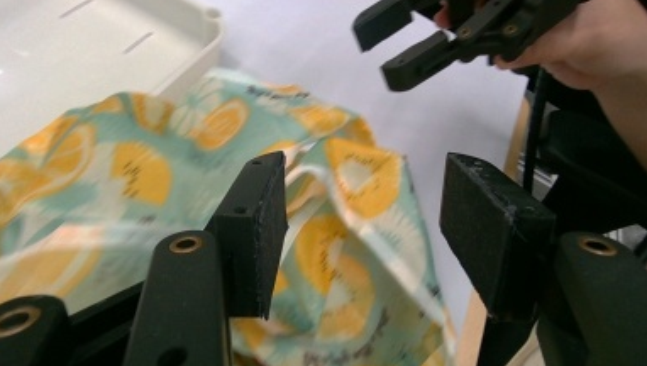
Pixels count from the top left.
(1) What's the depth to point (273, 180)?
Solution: 9.5cm
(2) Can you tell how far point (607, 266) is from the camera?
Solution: 6.4cm
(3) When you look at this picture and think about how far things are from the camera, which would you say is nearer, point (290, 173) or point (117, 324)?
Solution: point (117, 324)
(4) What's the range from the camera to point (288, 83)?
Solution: 35.2cm
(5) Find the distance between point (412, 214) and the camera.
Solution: 18.0cm
